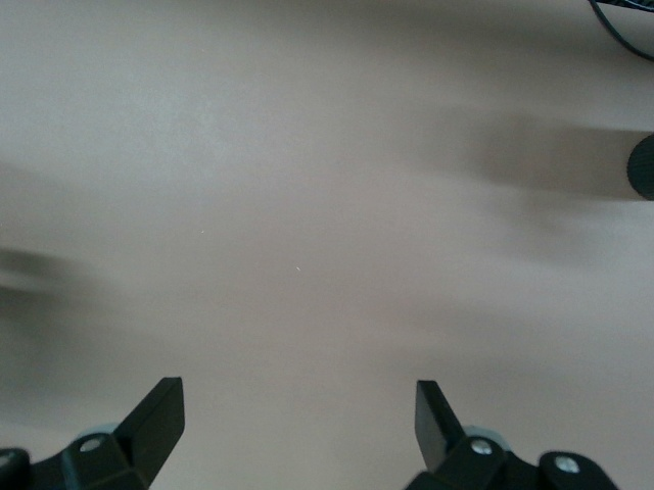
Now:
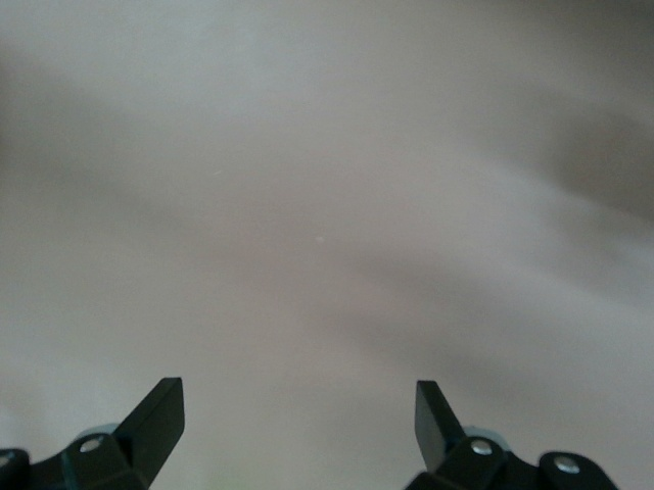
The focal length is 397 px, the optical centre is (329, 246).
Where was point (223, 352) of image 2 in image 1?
[235, 387]
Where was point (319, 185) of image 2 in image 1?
[288, 223]
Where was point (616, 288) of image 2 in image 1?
[563, 256]
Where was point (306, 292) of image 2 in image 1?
[296, 317]
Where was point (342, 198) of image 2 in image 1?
[309, 230]
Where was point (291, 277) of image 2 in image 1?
[281, 306]
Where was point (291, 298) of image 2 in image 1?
[285, 325]
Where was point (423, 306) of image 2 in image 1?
[400, 308]
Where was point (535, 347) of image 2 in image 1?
[510, 324]
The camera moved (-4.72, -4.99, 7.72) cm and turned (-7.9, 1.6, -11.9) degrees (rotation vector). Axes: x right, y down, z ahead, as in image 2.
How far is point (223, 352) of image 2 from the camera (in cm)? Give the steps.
Match in image 1: (235, 387)
Lens distortion: small
With the camera's turn undone = (235, 387) rotated by (7.9, -1.6, 11.9) degrees = (206, 307)
Parallax in y = 307 - 352 = -45 px
Pixels from centre = 307 - 246 = 61 px
Depth = (focal length × move down - pixels from centre × move ahead) / parallax = (397 × (-4.99) - 61 × 7.72) / (-45) = (-1981.03 - 470.92) / (-45) = -2451.95 / (-45) = 54.5 cm
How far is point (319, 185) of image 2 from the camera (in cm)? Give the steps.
Match in image 1: (288, 223)
Lens distortion: small
With the camera's turn undone = (288, 223) rotated by (7.9, -1.6, 11.9) degrees = (287, 158)
Parallax in x = 287 - 319 = -32 px
Pixels from centre = 287 - 329 = -42 px
Depth = (focal length × move right - pixels from centre × move ahead) / parallax = (397 × (-4.72) - (-42) × 7.72) / (-32) = (-1873.84 - (-324.24)) / (-32) = -1549.6 / (-32) = 48.4 cm
